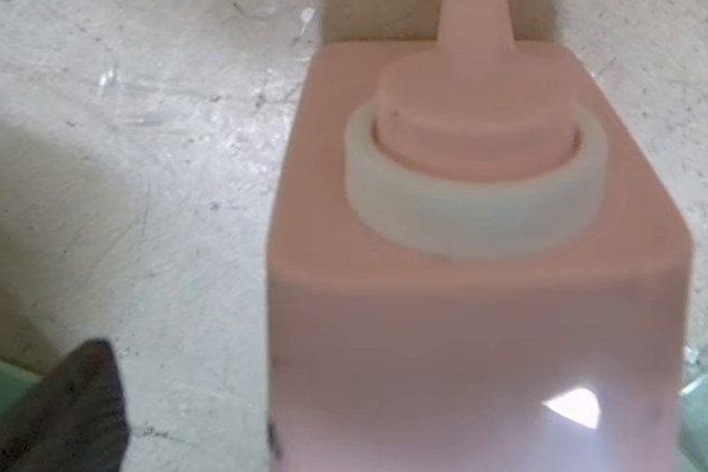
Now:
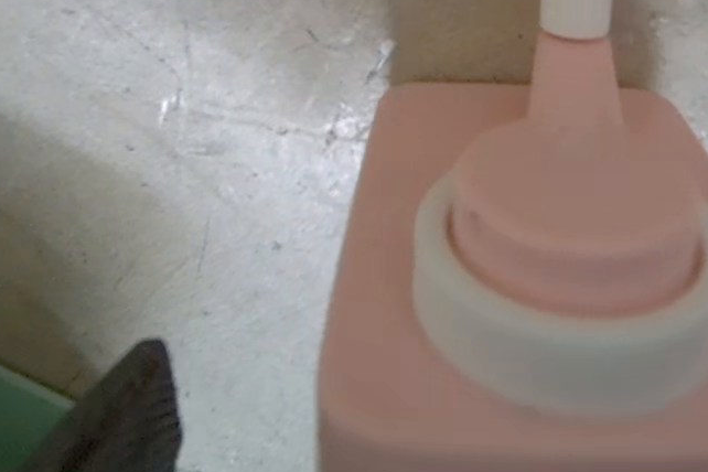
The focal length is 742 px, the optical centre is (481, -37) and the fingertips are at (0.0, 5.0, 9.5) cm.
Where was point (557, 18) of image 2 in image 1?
out of view
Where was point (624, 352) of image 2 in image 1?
[518, 206]
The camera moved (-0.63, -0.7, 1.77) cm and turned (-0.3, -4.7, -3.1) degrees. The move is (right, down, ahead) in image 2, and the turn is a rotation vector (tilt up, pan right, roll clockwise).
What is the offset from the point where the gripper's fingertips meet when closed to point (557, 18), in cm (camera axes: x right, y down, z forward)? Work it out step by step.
In image 1: out of view, so can't triangulate
Depth by eye: about 13.0 cm
Right of the camera = (x - centre x) * depth / focal length = (557 - 481) * 13.0 / 742 = 1.3 cm
Down from the camera = (y - centre y) * depth / focal length = (18 - (-37)) * 13.0 / 742 = 1.0 cm
Offset = (right, down, depth) - fingertips = (1.3, 1.0, 13.0) - (0.0, 5.0, 9.5) = (1.3, -4.0, 3.5) cm
Between the fingers? no
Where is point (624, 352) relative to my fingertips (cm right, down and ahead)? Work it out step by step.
In image 1: (518, 206)
Lens distortion: small
With the camera's turn undone = (518, 206) rotated by (0.3, 4.7, 3.1) degrees = (566, 207)
Shift in y = 207 - 352 = -145 px
Pixels from centre = 207 - (-37) = 244 px
Depth = (focal length * move down - pixels from centre * move ahead) / shift = (742 * (-0.7) - 244 * 1.77) / (-145) = (-519.4 - 431.88) / (-145) = -951.28 / (-145) = 6.6 cm
Right of the camera: about 1.3 cm
Down from the camera: about 3.2 cm
Offset = (right, down, depth) - fingertips = (1.3, 3.2, 6.6) - (0.0, 5.0, 9.5) = (1.3, -1.8, -2.9) cm
Between the fingers? no
